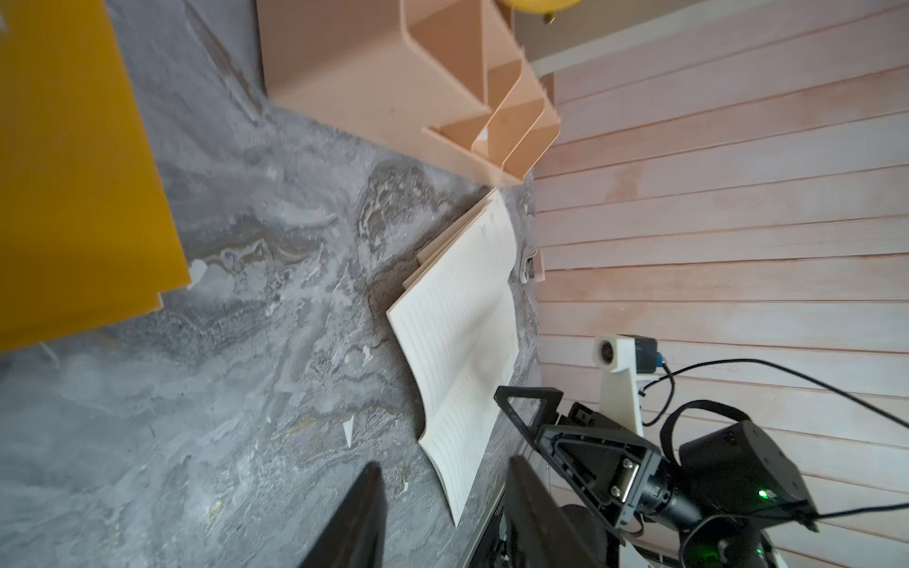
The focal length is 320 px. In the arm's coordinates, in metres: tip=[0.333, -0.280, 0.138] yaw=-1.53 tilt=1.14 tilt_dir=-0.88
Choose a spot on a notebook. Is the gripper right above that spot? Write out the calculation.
Notebook: at (452, 314)
Where the gripper would land: (231, 416)
Error right in the image ≈ 0.177 m
Error up in the image ≈ 0.052 m
Image right, in the arm's axes = (cos(yaw), sin(yaw)) = (cos(-1.53), sin(-1.53)) = (0.041, -0.999)
Image up, in the arm's axes = (-sin(yaw), cos(yaw)) = (0.999, 0.041)
Move = error right * image right + error up * image up = 0.177 * (0.041, -0.999) + 0.052 * (0.999, 0.041) = (0.059, -0.175) m
New position = tip + move = (0.333, -0.280) + (0.059, -0.175) = (0.392, -0.455) m
Length of the move = sqrt(0.059^2 + (-0.175)^2) = 0.185 m
Lined up (within 0.02 m)? 0.185 >= 0.02, so no
